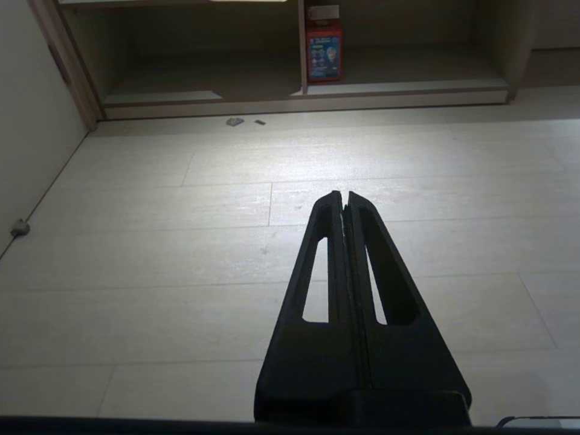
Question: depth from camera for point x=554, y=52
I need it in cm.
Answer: 180.4

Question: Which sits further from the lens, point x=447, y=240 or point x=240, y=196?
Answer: point x=240, y=196

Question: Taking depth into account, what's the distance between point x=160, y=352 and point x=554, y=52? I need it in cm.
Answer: 211.1

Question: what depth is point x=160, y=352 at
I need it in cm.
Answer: 83.1

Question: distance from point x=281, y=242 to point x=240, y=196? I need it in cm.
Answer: 23.5

